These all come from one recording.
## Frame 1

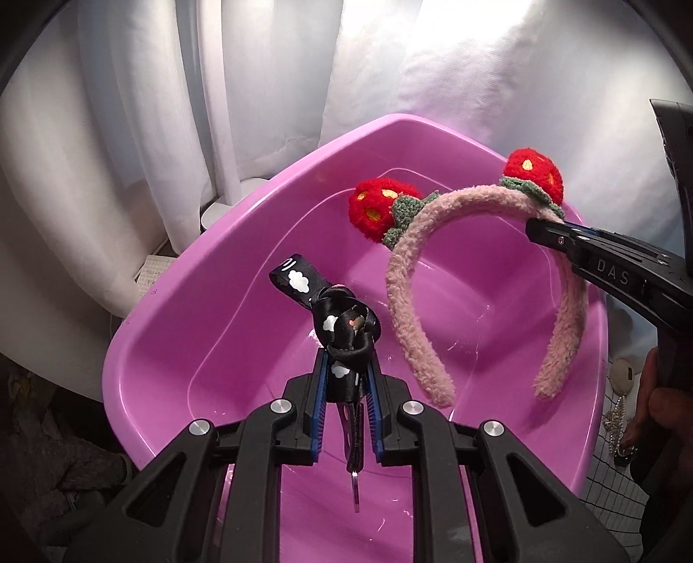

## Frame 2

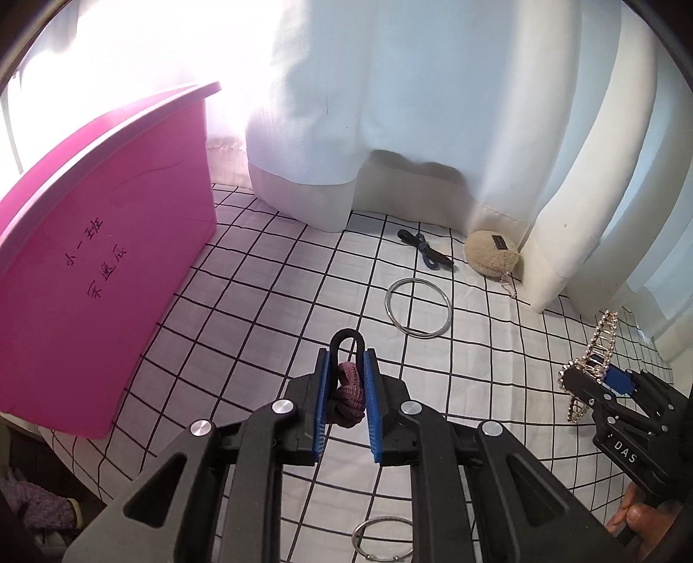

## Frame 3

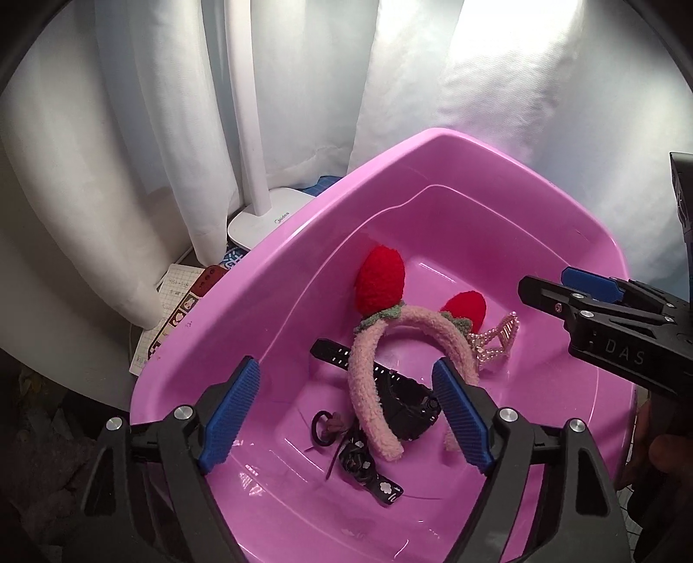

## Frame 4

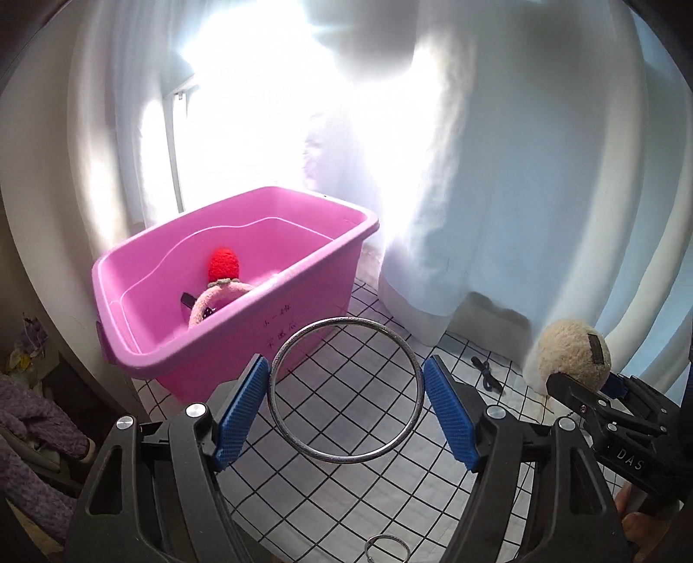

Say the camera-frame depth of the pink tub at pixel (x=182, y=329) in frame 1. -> The pink tub at pixel (x=182, y=329) in frame 1 sits about 12.7 centimetres away.
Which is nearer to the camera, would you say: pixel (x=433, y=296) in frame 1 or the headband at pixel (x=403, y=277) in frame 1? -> The headband at pixel (x=403, y=277) in frame 1.
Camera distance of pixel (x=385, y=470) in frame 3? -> I'd say 22.3 centimetres.
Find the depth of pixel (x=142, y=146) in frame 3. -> 19.9 centimetres from the camera.
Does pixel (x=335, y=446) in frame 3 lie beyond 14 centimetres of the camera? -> Yes.
